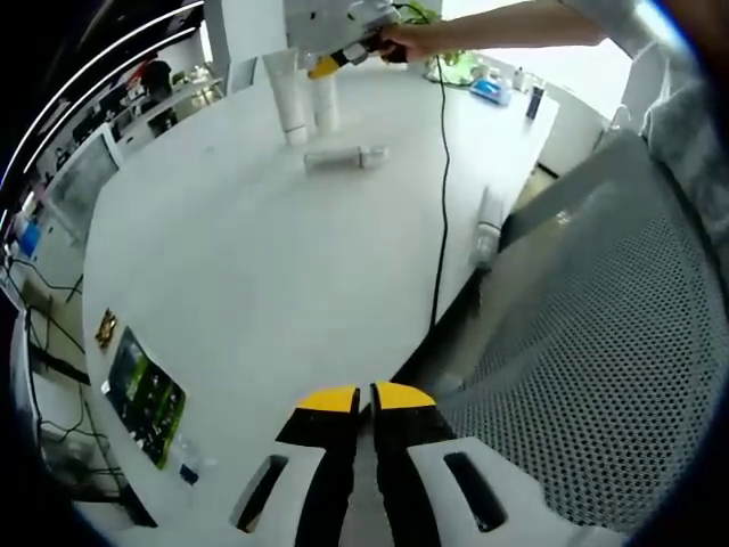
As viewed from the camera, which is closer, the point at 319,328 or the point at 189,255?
the point at 319,328

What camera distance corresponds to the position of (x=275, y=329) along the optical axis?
0.205 metres

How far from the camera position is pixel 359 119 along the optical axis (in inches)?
17.24

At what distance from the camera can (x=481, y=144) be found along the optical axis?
397 mm

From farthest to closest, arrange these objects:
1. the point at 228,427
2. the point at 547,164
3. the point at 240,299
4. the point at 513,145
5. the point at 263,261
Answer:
the point at 547,164, the point at 513,145, the point at 263,261, the point at 240,299, the point at 228,427

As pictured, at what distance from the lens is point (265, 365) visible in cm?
18.8

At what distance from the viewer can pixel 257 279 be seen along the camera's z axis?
233 mm

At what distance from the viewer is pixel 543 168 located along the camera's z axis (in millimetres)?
1729

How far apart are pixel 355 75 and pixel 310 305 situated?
945 millimetres

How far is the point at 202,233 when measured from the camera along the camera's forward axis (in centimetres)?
27.1

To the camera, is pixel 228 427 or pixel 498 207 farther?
pixel 498 207

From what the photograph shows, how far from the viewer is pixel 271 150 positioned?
37.3cm

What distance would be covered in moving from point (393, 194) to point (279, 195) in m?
0.153

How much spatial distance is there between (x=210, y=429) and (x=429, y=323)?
230 mm

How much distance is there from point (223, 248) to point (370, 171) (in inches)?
8.87

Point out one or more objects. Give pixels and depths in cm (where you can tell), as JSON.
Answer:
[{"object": "grey mesh chair", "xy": [592, 342]}, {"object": "black cable", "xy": [443, 201]}, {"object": "white bottle", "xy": [345, 158], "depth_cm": 32.1}]

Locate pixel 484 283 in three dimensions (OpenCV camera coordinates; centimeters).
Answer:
(12.0, 1.0, 23.2)

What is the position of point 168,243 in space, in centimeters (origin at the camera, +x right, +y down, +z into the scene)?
(-29.8, -4.5, 26.4)
